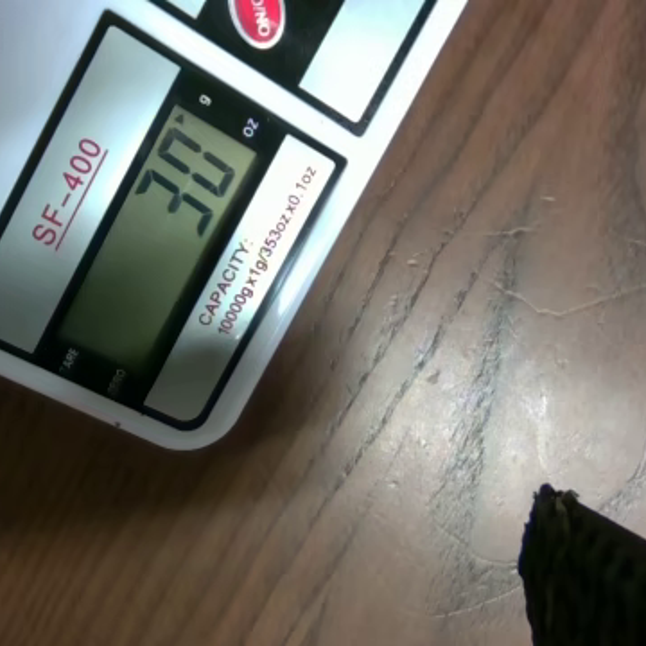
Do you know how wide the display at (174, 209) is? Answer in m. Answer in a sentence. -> Width-wise, the display at (174, 209) comes in at 0.02 m.
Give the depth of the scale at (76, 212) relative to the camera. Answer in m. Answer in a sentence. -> The estimated depth of the scale at (76, 212) from the camera is 0.12 m.
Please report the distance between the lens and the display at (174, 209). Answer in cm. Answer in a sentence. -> The display at (174, 209) sits 12 cm from the camera.
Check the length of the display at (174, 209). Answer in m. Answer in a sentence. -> From one end to the other, the display at (174, 209) is roughly 0.05 m.
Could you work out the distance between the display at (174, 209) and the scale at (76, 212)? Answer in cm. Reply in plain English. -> Straight-line distance, the display at (174, 209) to the scale at (76, 212): 2 cm.
